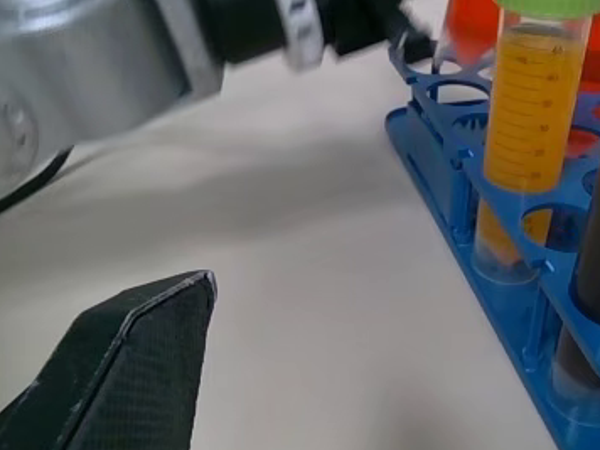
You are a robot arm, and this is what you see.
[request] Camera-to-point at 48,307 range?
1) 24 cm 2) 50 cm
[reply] 1
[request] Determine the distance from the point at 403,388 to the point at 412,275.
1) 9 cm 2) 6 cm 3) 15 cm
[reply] 2
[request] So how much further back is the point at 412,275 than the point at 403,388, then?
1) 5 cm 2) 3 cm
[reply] 1
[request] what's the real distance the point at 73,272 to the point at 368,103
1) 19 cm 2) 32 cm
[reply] 1
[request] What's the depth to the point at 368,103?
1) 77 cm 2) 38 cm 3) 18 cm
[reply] 2
